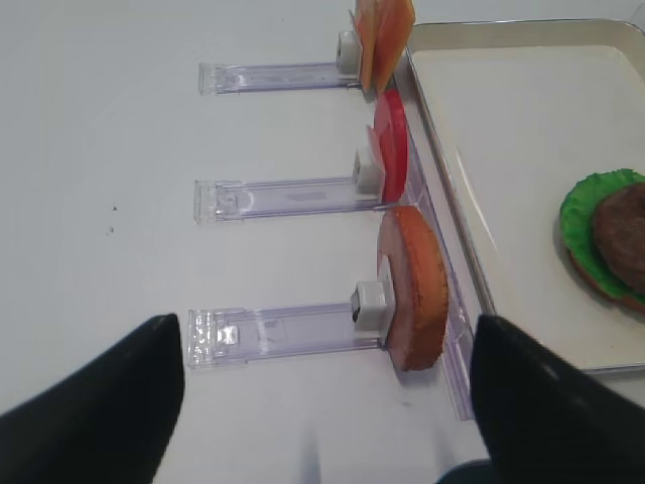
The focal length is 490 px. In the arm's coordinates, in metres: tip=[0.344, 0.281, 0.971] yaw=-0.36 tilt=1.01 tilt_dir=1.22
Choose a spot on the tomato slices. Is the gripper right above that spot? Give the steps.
Tomato slices: at (392, 150)
Where the gripper would land: (325, 478)
Error right in the image ≈ 0.048 m
Error up in the image ≈ 0.192 m
Image right, in the arm's axes = (cos(yaw), sin(yaw)) = (cos(-0.36), sin(-0.36)) = (0.936, -0.352)
Image up, in the arm's axes = (-sin(yaw), cos(yaw)) = (0.352, 0.936)
Move = error right × image right + error up × image up = 0.048 × (0.936, -0.352) + 0.192 × (0.352, 0.936) = (0.113, 0.163) m
Goal = tip + move = (0.344, 0.281) + (0.113, 0.163) = (0.457, 0.444) m
Distance to move = √(0.113² + 0.163²) = 0.198 m
Lined up (within 0.02 m)? 0.198 ≥ 0.02, so no
